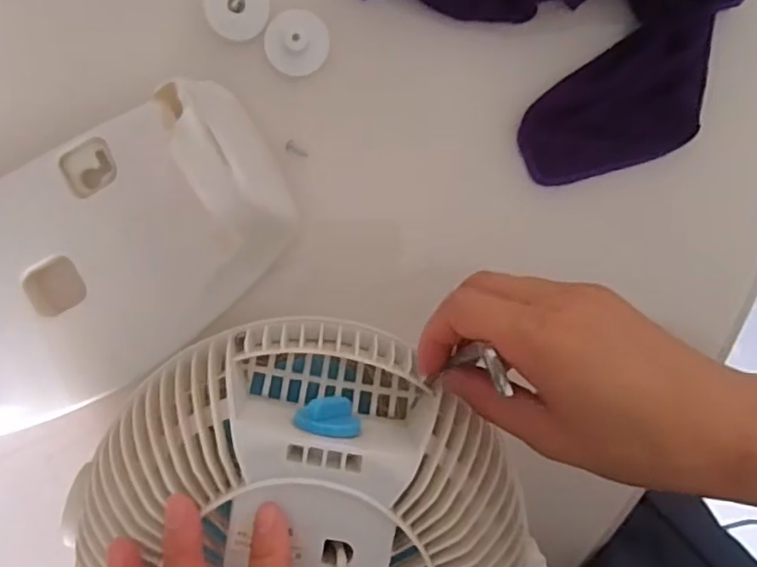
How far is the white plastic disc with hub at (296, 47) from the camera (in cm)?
34.7
